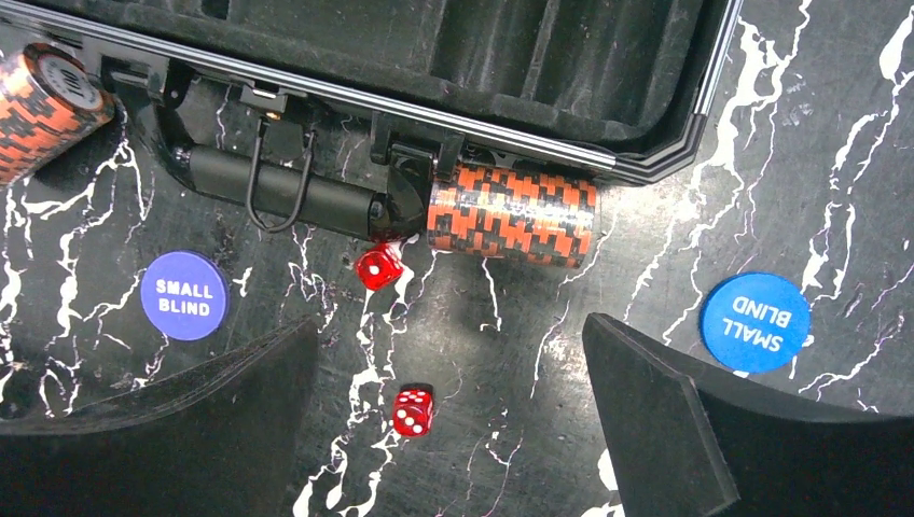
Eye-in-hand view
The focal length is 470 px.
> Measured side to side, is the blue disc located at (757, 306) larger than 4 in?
No
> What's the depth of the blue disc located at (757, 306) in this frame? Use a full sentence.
The distance between the lens and the blue disc located at (757, 306) is 21.9 cm.
